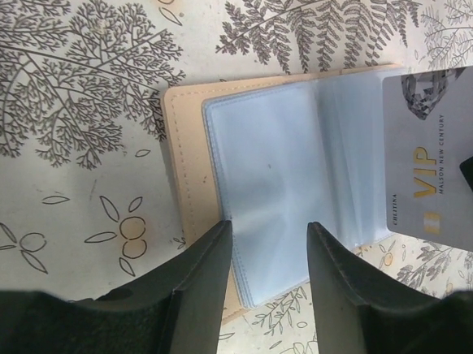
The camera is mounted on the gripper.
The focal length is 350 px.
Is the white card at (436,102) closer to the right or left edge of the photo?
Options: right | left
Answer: right
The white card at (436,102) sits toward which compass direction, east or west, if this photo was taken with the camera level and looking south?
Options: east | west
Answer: west
